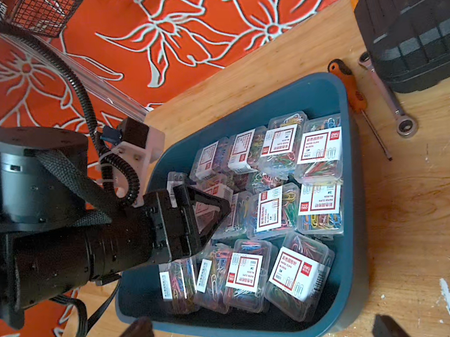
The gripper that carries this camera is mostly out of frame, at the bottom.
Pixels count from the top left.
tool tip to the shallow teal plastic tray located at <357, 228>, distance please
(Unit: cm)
Estimated at 15.2cm.
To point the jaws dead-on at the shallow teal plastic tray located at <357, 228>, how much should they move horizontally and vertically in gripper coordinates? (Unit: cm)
Move the gripper 7.1cm to the right and 5.5cm down.
